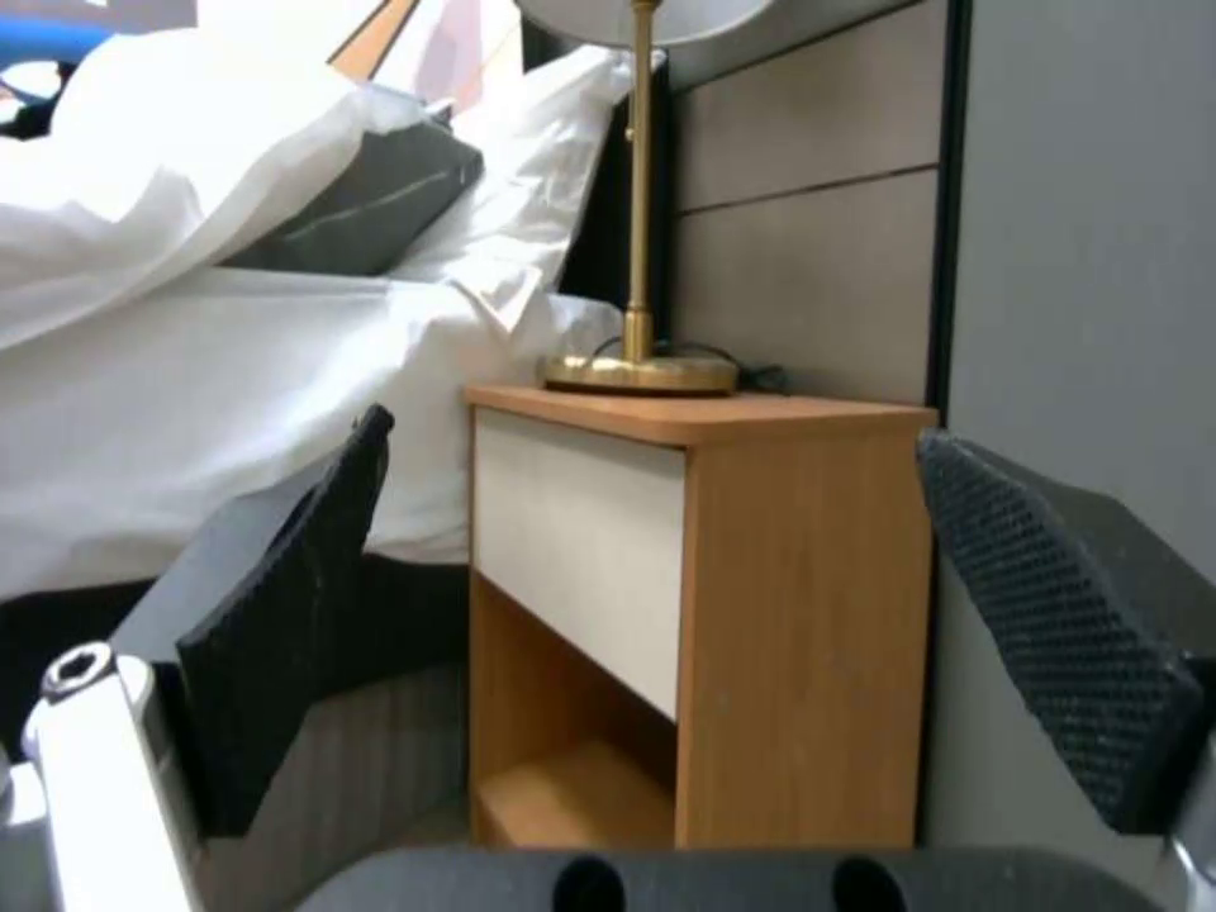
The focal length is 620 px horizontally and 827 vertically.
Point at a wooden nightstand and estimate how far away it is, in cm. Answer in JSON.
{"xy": [703, 568], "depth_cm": 41.4}
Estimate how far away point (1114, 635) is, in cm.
7.5
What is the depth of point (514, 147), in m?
0.799
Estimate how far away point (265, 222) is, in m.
0.589
